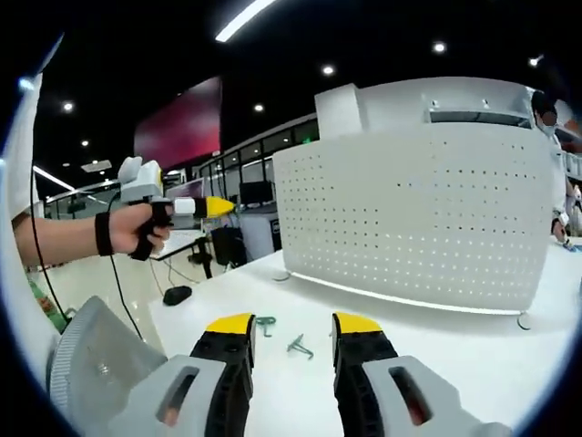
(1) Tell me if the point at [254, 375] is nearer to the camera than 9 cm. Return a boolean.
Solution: false
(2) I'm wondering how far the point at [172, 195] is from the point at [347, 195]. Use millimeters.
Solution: 870
